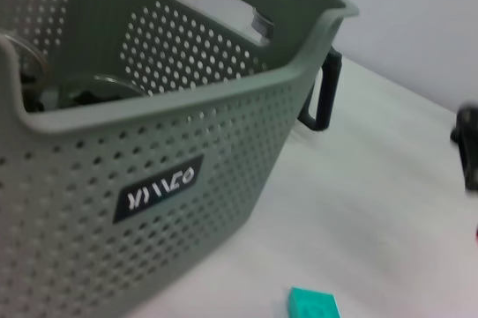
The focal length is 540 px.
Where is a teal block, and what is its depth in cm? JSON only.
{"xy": [307, 304], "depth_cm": 36.0}
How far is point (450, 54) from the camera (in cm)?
92.3
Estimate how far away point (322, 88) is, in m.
0.581
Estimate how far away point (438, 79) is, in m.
0.941
